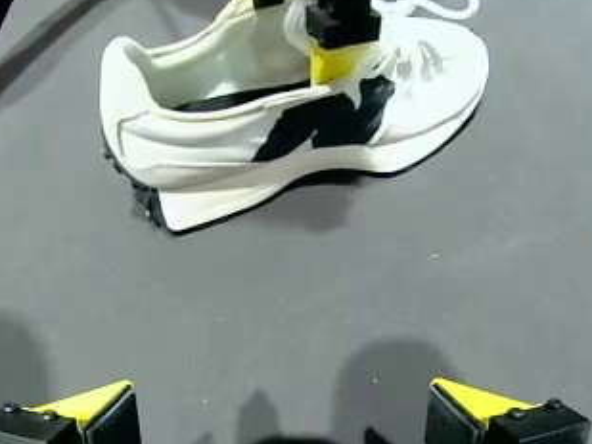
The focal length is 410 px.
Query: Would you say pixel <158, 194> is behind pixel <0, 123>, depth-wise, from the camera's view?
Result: Nope
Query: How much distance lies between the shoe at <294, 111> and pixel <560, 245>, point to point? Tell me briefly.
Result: Straight line: 20.3 centimetres.
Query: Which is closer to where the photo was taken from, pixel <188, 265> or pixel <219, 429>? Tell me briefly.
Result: Going with pixel <219, 429>.
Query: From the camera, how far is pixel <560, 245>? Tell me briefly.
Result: 24.2 centimetres, roughly.
